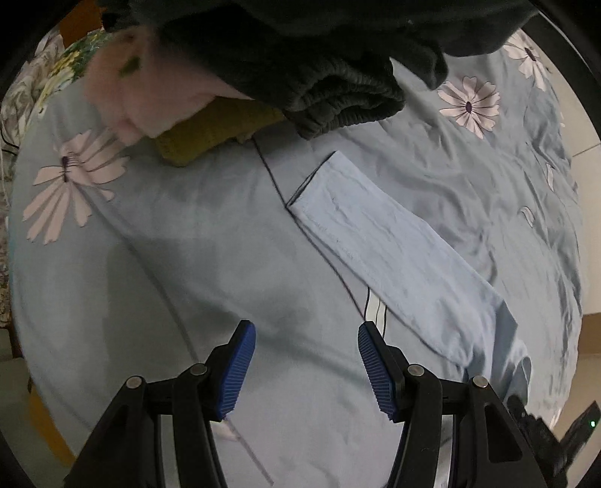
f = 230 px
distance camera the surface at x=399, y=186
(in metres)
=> 0.204 metres
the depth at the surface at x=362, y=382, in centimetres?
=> 16.6 centimetres
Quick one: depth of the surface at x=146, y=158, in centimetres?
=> 14.8 centimetres
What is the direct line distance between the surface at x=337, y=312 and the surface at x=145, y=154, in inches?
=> 8.2 inches
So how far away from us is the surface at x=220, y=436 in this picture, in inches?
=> 5.2 inches
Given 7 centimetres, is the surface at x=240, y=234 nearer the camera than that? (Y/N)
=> N
